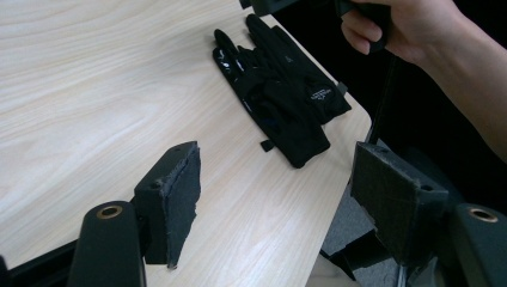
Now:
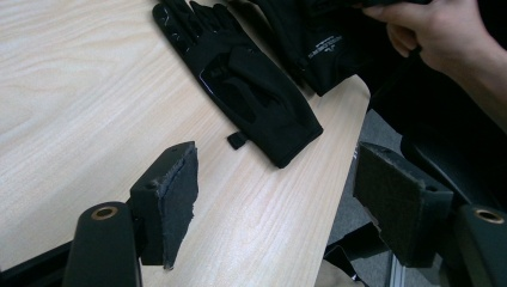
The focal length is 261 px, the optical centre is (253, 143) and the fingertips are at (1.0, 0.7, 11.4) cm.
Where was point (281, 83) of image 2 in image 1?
[300, 107]
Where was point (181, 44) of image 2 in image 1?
[231, 76]
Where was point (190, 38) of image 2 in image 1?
[238, 72]
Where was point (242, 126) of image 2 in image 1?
[271, 136]
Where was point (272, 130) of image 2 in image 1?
[292, 141]
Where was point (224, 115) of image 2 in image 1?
[258, 127]
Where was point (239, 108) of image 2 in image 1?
[270, 123]
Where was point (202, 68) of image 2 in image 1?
[245, 93]
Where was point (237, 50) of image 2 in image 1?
[269, 82]
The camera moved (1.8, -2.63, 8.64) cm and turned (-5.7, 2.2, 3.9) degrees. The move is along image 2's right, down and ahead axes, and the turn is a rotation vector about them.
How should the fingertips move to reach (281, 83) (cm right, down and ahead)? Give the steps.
Match in image 1: (300, 107)
Lens distortion: small
Without the rotation = (300, 107) rotated by (5.7, -2.2, -3.9) degrees = (287, 78)
Disparity in x = 287 - 281 = 6 px, too small to triangulate
Depth ≈ 27.2 cm
Right of the camera = (x - centre x) × depth / focal length = (281 - 253) × 27.2 / 261 = 2.9 cm
Down from the camera = (y - centre y) × depth / focal length = (83 - 143) × 27.2 / 261 = -6.3 cm
From the fingertips = (right, down, depth) - fingertips = (2.9, -6.3, 27.2) - (1.0, 0.7, 11.4) = (1.9, -7.0, 15.8) cm
Between the fingers? no
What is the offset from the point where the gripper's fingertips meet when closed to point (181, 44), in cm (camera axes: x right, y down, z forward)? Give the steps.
Match in image 1: (231, 76)
Lens distortion: small
Without the rotation = (231, 76) rotated by (5.7, -2.2, -3.9) degrees = (214, 49)
Disparity in x = 214 - 181 = 33 px
Pixels from centre = 214 - 253 = -39 px
Depth = (focal length × move right - pixels from centre × move ahead) / disparity = (261 × 1.8 - (-39) × 8.64) / 33 = (469.8 - (-336.96)) / 33 = 806.76 / 33 = 24.4 cm
Right of the camera = (x - centre x) × depth / focal length = (181 - 253) × 24.4 / 261 = -6.7 cm
Down from the camera = (y - centre y) × depth / focal length = (44 - 143) × 24.4 / 261 = -9.3 cm
From the fingertips = (right, down, depth) - fingertips = (-6.7, -9.3, 24.4) - (1.0, 0.7, 11.4) = (-7.7, -10.0, 13.0) cm
Between the fingers? no
